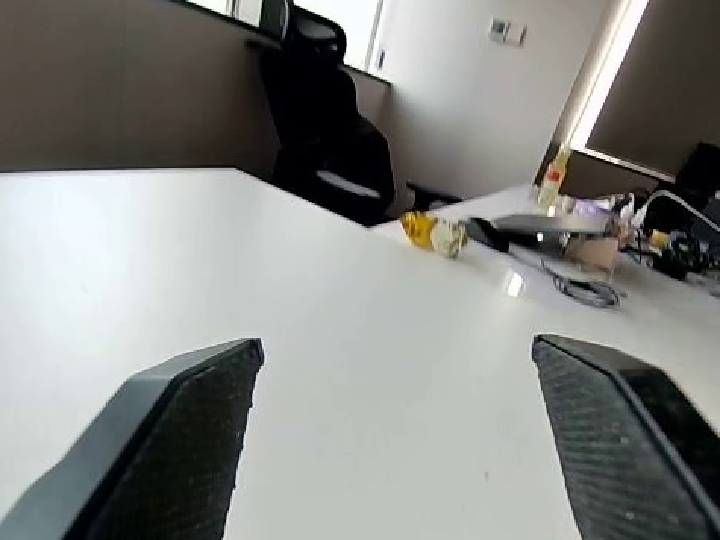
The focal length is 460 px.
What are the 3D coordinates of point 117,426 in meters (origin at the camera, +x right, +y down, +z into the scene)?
(-0.032, 0.021, 0.061)

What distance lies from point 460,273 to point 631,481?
0.561 meters

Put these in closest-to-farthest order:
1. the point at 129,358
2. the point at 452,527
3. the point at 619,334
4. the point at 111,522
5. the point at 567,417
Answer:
1. the point at 111,522
2. the point at 567,417
3. the point at 452,527
4. the point at 129,358
5. the point at 619,334

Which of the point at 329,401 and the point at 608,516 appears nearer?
the point at 608,516

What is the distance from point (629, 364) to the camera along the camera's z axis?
0.069 meters

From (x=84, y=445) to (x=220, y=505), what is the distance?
28 millimetres

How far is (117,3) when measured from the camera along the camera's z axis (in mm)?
1149

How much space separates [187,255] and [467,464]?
302 millimetres

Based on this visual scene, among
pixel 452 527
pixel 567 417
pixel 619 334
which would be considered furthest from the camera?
pixel 619 334

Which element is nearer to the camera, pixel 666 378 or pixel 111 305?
pixel 666 378

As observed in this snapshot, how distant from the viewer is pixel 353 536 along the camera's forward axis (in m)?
0.204

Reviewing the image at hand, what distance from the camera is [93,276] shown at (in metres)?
0.350

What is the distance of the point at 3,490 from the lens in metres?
0.184

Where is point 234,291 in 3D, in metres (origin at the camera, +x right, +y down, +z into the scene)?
(-0.104, 0.019, 0.389)

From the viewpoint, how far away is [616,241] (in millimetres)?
905

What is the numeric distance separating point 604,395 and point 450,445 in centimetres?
23.4

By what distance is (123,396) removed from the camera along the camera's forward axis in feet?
0.220

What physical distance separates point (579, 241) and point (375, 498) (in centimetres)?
84.3

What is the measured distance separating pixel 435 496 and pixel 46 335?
0.243 meters

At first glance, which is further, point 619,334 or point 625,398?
point 619,334

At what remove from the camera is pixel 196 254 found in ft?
1.417

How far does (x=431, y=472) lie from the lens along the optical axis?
0.835ft

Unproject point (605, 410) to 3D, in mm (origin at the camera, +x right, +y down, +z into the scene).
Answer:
(37, 21, 66)
